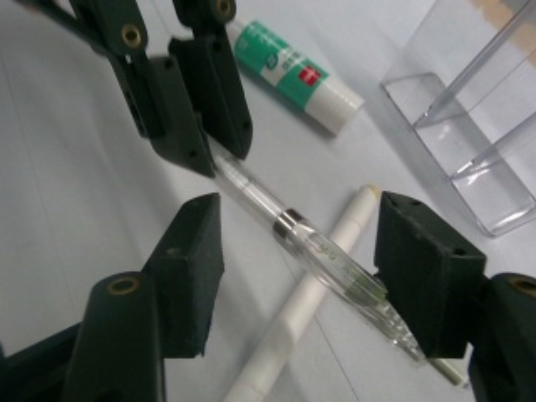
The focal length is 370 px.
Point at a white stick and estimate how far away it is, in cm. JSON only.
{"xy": [252, 379], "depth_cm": 13.8}
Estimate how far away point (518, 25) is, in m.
0.166
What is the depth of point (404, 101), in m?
0.242
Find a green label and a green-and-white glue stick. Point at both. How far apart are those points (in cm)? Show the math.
Green label: pixel (267, 54), depth ≈ 21.0 cm
Green-and-white glue stick: pixel (300, 79), depth ≈ 20.6 cm
Difference across the image ≈ 2.5 cm
Depth difference = 21.0 − 20.6 = 0.4 cm
Total distance = √(difference across the image² + depth difference²) = √(2.5² + 0.4²) = 2.5 cm
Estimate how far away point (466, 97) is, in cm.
20.0
